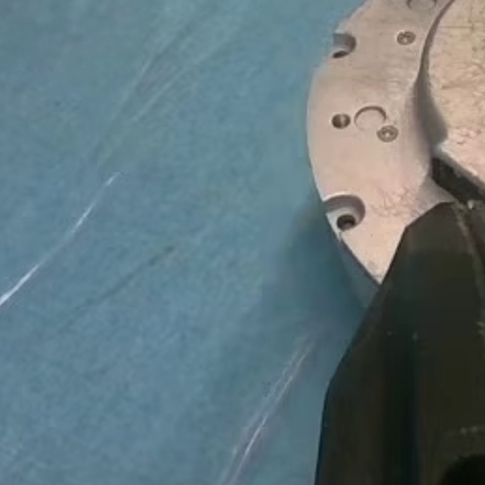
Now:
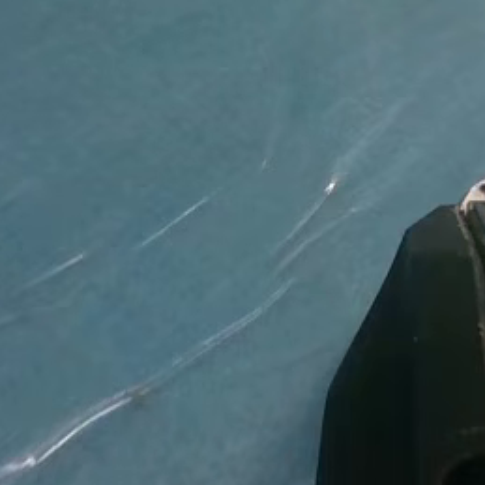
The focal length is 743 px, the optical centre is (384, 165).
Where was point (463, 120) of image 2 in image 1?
out of view
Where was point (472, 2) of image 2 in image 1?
out of view
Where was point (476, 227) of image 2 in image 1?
on the gripper
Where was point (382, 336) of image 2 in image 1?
on the gripper
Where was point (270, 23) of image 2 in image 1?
out of view
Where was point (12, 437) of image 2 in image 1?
out of view
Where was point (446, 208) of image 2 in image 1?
on the gripper
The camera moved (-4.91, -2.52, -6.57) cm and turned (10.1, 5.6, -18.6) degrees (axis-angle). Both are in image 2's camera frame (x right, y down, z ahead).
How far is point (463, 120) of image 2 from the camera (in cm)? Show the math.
Match in image 1: out of view, so can't triangulate
Depth by eye ≈ 29.2 cm
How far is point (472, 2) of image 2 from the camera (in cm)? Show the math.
Match in image 1: out of view, so can't triangulate
Depth by eye ≈ 36.0 cm
